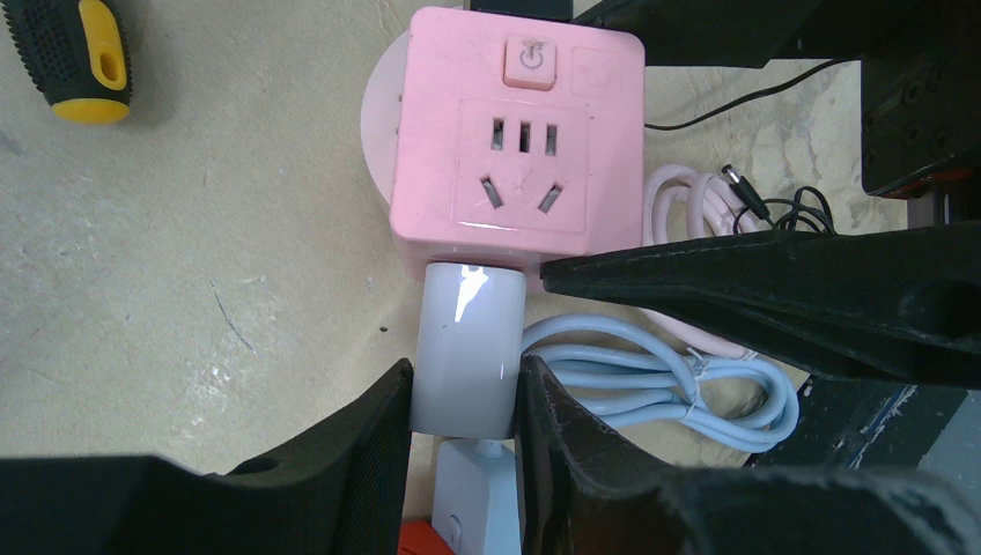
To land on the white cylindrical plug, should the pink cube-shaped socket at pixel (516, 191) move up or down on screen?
down
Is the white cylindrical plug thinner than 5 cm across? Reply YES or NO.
YES
